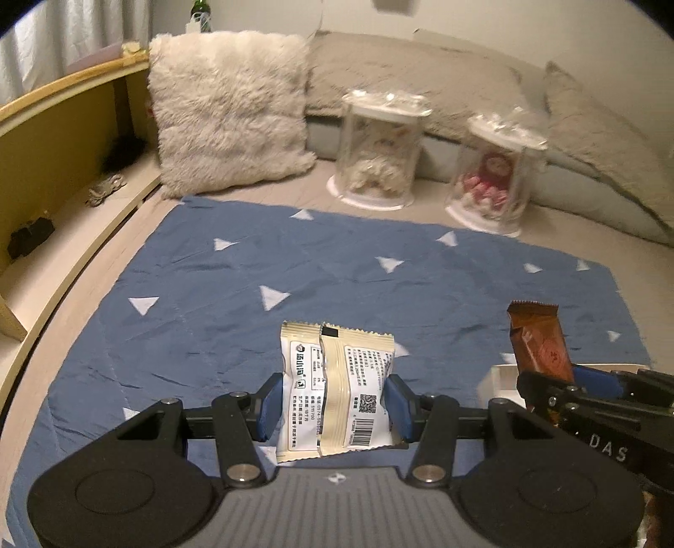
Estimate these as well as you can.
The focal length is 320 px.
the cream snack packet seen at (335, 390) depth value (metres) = 0.146
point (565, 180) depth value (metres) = 0.704
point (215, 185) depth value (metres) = 0.570
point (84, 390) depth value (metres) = 0.265
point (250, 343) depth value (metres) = 0.361
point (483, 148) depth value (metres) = 0.578
